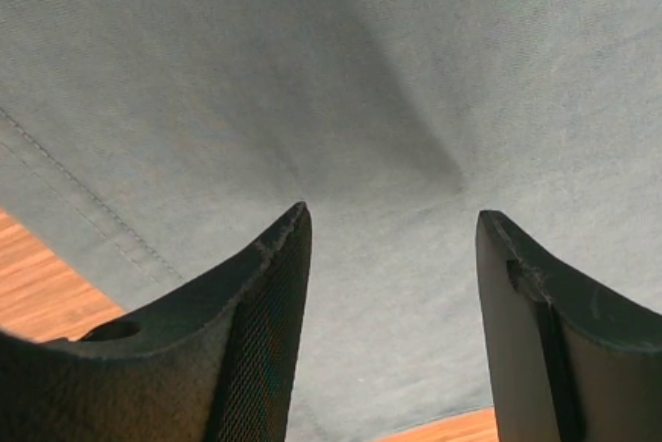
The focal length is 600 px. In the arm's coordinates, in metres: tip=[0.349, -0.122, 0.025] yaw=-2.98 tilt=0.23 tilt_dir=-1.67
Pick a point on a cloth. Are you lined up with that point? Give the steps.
Cloth: pixel (589, 5)
Going straight down, the gripper lands at: (394, 184)
Gap right in the image ≈ 0.043 m
Gap up in the image ≈ 0.051 m
Image right, in the arm's axes = (cos(yaw), sin(yaw)) = (cos(-2.98), sin(-2.98)) = (-0.987, -0.161)
Image up, in the arm's axes = (-sin(yaw), cos(yaw)) = (0.161, -0.987)
Move = gap right · image right + gap up · image up = 0.043 · (-0.987, -0.161) + 0.051 · (0.161, -0.987) = (-0.034, -0.057) m
Target = tip + move = (0.349, -0.122) + (-0.034, -0.057) = (0.315, -0.179) m
Distance to move = √((-0.034)² + (-0.057)²) = 0.066 m
Lined up (within 0.02 m)? 0.066 ≥ 0.02, so no
